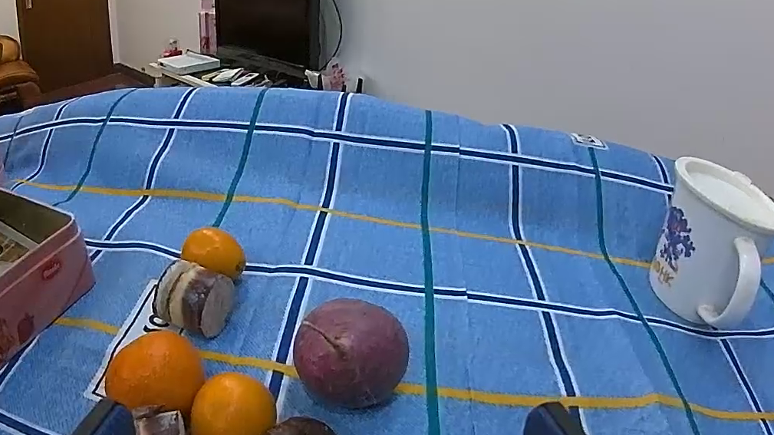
If the round purple fruit at (351, 354) were turned to face the white mug at (714, 241), would it be facing to the right or left in the photo?
(A) left (B) right
B
Sweeping your gaze up the frame from its lower edge, which would you notice first, the round purple fruit at (351, 354) or the white mug at (714, 241)?
(A) the white mug (B) the round purple fruit
B
Which half of the picture would contain the white mug at (714, 241), left or right, after a flip that keeps the left and right edges where they are?
(A) left (B) right
B
If you crop this photo a little at a time from the bottom edge, which of the round purple fruit at (351, 354) or the white mug at (714, 241) gets cut off first?
(A) the white mug (B) the round purple fruit
B
